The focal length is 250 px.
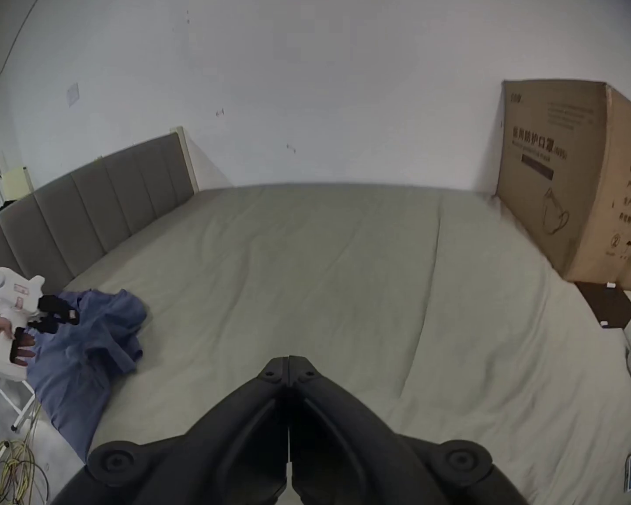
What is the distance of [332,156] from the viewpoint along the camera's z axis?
40.76 inches

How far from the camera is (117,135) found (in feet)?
3.860

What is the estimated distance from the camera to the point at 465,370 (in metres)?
0.308

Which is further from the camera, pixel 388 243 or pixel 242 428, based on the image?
pixel 388 243

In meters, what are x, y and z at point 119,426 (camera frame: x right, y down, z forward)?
(-0.292, 0.271, 0.233)

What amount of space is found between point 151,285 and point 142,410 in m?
0.352

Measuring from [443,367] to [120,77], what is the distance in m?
1.954

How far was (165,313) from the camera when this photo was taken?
453 millimetres

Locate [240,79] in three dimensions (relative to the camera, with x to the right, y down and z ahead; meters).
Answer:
(-0.315, -0.785, 0.909)

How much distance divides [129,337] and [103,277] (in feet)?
1.251

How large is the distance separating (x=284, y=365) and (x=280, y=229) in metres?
0.646

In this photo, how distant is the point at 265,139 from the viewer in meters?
1.054

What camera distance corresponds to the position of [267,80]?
2.942ft

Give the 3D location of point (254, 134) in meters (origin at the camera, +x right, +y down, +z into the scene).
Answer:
(-0.271, -0.552, 1.050)

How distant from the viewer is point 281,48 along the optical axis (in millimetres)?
806

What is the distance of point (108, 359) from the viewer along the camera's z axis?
0.308m

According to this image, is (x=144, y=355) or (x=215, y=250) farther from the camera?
(x=215, y=250)

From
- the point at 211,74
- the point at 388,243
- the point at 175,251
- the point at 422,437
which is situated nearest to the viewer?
the point at 422,437

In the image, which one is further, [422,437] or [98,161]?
[98,161]

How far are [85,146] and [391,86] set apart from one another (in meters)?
2.163

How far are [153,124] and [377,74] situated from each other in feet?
3.972

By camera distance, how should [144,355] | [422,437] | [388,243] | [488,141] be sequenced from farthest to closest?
1. [488,141]
2. [388,243]
3. [144,355]
4. [422,437]

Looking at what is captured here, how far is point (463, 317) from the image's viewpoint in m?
0.394
